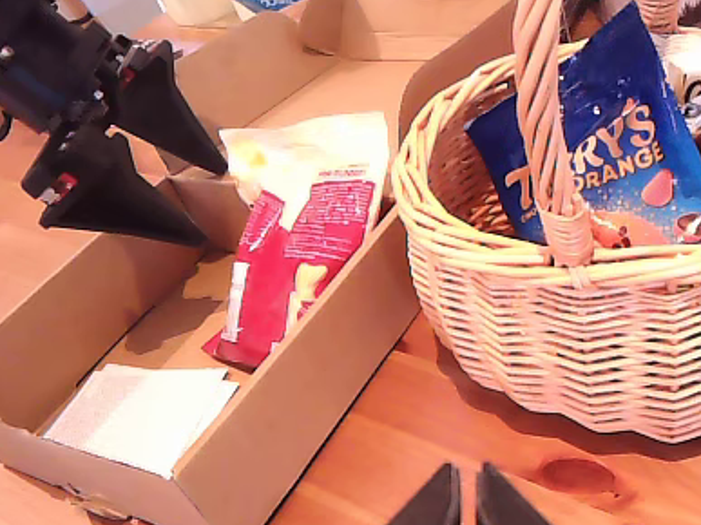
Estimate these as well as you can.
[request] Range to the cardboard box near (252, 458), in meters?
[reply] 0.378 m
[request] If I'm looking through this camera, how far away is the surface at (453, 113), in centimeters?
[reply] 40.0 cm
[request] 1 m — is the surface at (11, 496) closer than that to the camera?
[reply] yes
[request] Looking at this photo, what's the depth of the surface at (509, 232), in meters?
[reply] 0.442 m
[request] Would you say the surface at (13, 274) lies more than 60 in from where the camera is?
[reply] no
